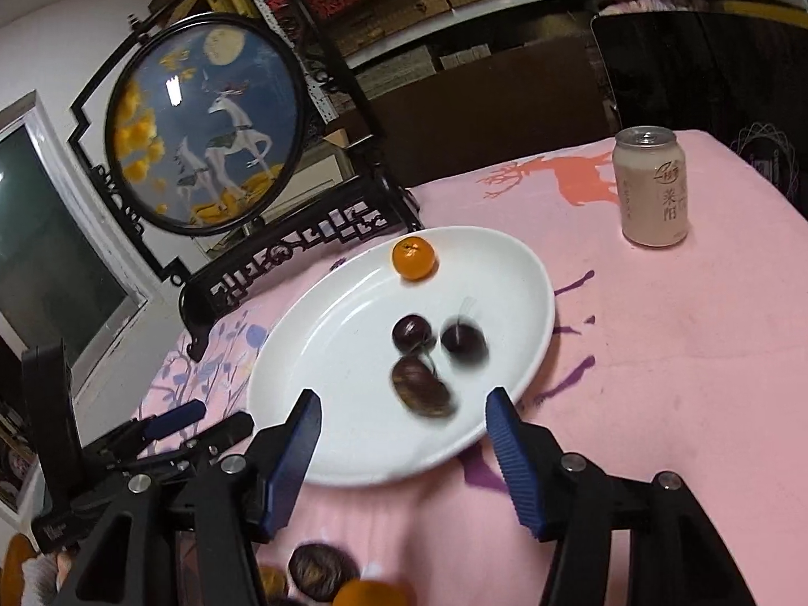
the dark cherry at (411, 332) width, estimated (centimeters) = 2.9
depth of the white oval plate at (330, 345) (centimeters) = 31.6
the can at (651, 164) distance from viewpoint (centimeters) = 18.8
